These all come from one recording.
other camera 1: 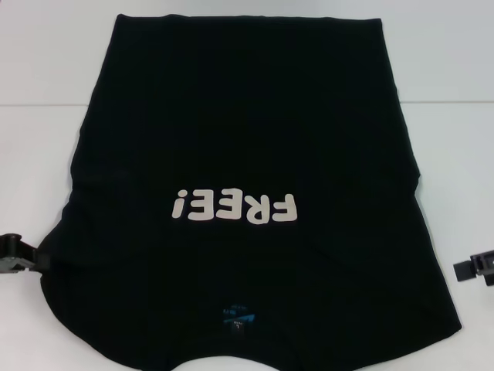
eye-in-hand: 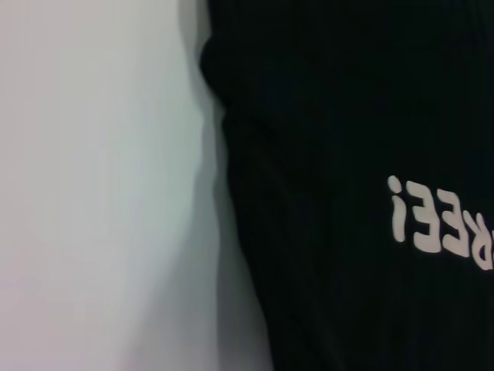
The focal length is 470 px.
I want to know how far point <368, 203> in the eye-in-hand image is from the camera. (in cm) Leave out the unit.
32
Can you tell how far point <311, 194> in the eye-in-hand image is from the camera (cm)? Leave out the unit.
27
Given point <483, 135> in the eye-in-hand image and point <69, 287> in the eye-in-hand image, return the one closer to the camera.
point <69, 287> in the eye-in-hand image
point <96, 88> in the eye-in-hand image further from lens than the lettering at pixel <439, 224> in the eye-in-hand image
No.
